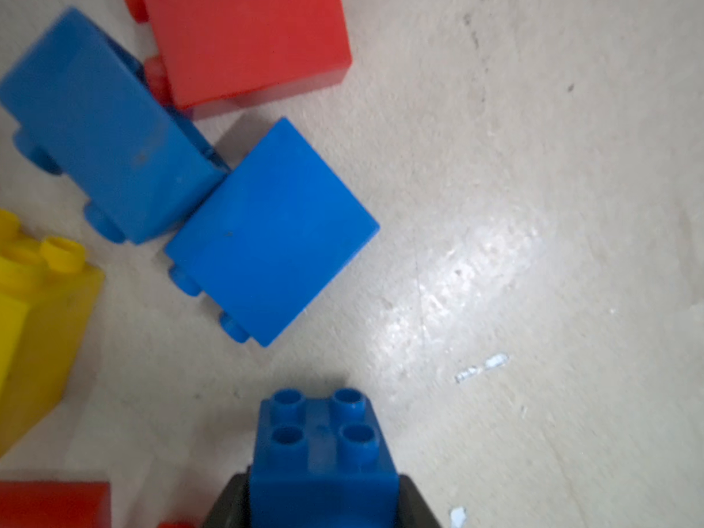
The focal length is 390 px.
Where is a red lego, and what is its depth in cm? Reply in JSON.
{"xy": [241, 7], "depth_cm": 7.9}
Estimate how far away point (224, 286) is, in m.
0.088
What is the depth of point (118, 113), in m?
0.066
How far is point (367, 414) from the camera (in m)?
0.102
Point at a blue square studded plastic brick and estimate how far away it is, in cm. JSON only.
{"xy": [280, 227], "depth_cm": 8.6}
